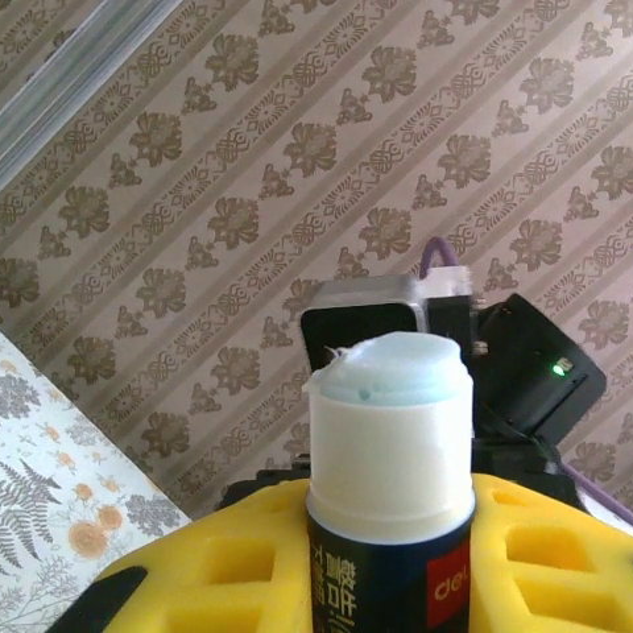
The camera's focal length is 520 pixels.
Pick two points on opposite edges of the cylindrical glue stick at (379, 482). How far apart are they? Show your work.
Actual size ~ 2.2 cm
Edge pixels: (310, 482), (471, 482)
Apparent size = 471 - 310 = 161 px
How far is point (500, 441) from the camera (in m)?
0.250
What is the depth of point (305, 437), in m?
0.699
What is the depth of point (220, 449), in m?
0.702
